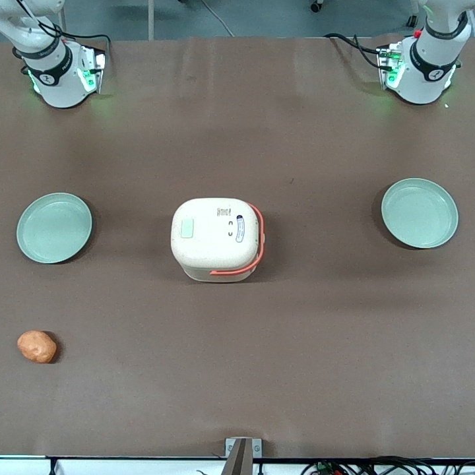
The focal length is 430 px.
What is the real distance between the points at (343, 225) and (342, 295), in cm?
18.9
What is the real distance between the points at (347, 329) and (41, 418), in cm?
73.9
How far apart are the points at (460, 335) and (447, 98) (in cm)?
68.7
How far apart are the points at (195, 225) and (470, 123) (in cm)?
86.7
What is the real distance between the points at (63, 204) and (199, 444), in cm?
70.7
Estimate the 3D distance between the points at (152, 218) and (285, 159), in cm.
40.3
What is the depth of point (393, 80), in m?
1.270
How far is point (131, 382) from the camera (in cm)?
101.4
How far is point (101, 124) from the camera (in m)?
1.275
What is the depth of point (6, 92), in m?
1.317
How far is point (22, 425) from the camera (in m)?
0.990
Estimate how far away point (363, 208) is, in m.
1.164
